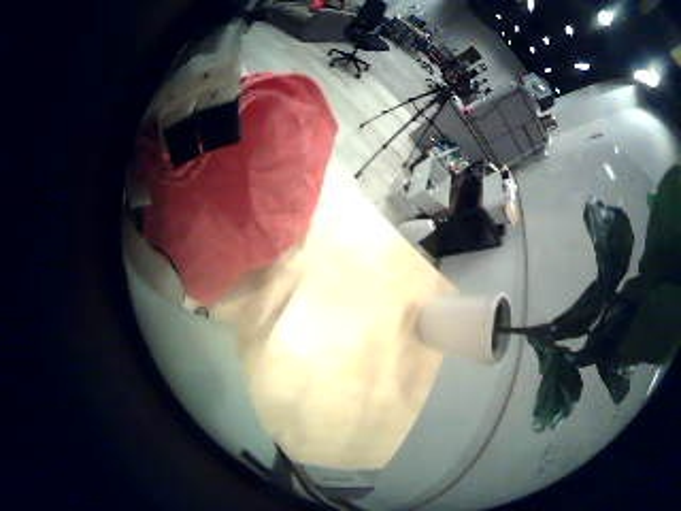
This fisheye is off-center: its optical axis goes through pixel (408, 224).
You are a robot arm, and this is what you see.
Less than 230 centimeters between the lens and pixel (401, 211)? Yes or no?
Yes
At what distance from the camera does pixel (362, 162) appear? Answer in centimeters.
138
Order pixel (337, 107) and pixel (405, 141) by distance to the camera: which is closest?
pixel (337, 107)
What's the camera depth reading for pixel (473, 184)? Answer in centimeters.
132
Could you estimate how far pixel (428, 203) is from the camera? Answer in centimeters.
127
Estimate how far from the lens pixel (375, 228) is. Answer in centimeters.
40
